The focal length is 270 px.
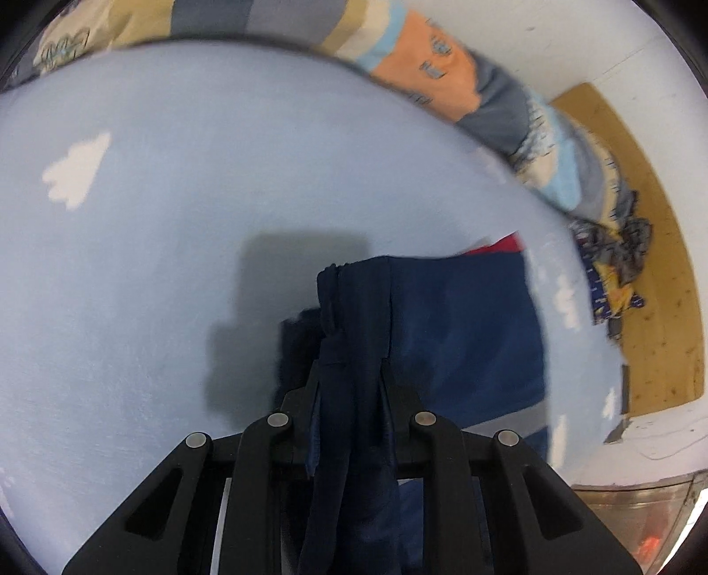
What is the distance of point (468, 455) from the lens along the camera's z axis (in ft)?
0.212

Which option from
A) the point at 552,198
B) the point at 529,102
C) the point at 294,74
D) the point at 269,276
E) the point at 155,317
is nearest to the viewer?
the point at 155,317

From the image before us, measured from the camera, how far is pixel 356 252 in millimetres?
217

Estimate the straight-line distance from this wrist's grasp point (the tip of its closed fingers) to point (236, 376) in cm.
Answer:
7.3

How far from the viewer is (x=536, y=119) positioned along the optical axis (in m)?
0.379

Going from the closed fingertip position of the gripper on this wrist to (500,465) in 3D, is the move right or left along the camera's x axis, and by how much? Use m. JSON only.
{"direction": "right", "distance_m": 0.041}

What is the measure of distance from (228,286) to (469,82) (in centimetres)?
48.4

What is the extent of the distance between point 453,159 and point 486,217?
10.4cm

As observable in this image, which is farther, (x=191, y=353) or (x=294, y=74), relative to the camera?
(x=294, y=74)

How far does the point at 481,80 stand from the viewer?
1.085ft

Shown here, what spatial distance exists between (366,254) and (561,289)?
437 millimetres

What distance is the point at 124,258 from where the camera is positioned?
5.26 inches

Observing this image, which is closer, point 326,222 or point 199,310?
point 199,310

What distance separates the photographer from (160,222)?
15.2 centimetres

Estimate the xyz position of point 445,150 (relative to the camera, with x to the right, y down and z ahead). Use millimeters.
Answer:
(141, -220, 352)

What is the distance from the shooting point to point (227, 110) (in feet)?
0.671

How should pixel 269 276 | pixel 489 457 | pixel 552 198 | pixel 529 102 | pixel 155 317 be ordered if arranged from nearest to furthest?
1. pixel 489 457
2. pixel 155 317
3. pixel 269 276
4. pixel 529 102
5. pixel 552 198

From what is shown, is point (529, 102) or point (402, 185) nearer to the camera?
point (402, 185)

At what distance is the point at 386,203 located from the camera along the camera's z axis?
25.2 cm

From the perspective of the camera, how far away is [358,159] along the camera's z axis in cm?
25.6

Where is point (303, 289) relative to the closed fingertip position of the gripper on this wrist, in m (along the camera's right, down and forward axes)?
(-0.033, -0.039, 0.056)

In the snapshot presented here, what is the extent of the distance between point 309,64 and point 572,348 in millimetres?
647

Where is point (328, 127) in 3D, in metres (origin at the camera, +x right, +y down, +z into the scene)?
(-0.026, -0.183, 0.254)

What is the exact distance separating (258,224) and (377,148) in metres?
0.176

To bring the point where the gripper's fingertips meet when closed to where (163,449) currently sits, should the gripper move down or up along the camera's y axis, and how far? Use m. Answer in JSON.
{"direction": "down", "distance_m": 0.055}

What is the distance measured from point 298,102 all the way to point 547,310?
460 mm

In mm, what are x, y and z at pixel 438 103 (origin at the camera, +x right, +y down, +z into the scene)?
(143, -319, 353)
